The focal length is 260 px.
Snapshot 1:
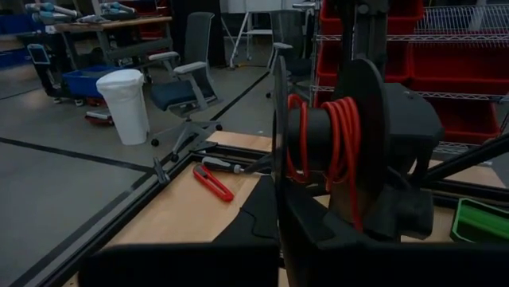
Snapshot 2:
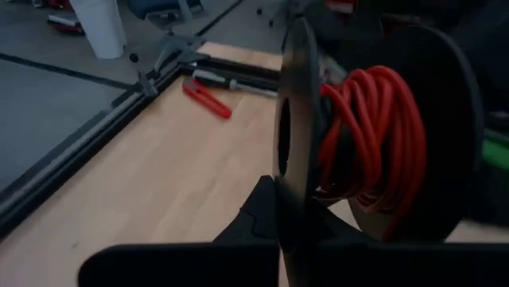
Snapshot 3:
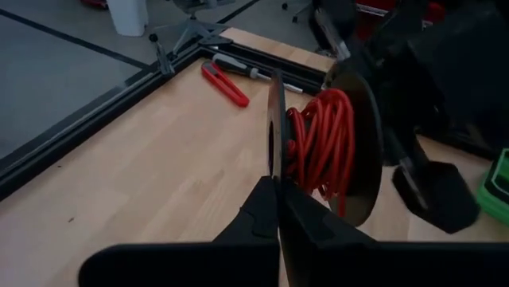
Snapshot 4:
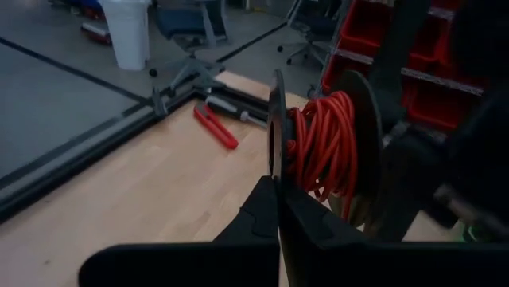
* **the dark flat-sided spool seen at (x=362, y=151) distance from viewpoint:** 11 centimeters.
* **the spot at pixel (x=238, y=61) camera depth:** 278 centimeters.
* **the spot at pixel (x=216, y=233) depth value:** 35 centimeters.
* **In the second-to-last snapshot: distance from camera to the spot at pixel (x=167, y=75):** 49 centimeters.
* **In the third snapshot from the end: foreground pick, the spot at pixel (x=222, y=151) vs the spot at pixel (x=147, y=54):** The spot at pixel (x=222, y=151).
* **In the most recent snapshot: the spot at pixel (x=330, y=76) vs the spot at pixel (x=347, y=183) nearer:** The spot at pixel (x=347, y=183).
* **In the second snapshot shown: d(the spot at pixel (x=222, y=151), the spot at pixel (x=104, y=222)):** 20 centimeters.
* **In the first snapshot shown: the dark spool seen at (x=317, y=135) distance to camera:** 12 centimeters.
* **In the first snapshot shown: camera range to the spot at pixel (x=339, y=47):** 173 centimeters.
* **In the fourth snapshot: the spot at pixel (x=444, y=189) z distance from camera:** 14 centimeters.
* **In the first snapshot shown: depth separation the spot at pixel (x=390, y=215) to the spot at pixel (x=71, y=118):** 293 centimeters.
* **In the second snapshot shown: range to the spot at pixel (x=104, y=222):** 34 centimeters.
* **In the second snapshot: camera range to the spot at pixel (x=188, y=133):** 47 centimeters.
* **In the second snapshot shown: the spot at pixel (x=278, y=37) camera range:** 263 centimeters.
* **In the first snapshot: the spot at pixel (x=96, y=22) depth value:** 299 centimeters.
